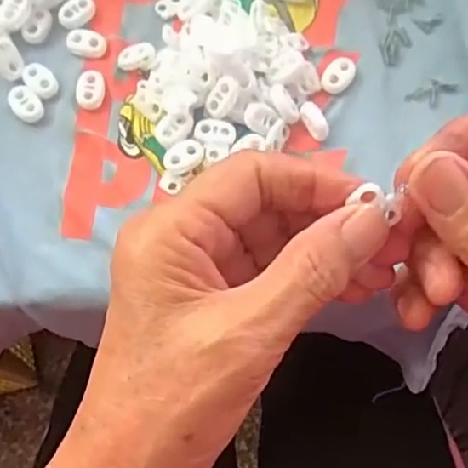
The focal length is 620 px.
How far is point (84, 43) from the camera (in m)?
0.35
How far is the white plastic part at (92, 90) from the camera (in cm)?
34.6
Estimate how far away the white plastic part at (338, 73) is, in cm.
35.0
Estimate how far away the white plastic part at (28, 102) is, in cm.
34.5
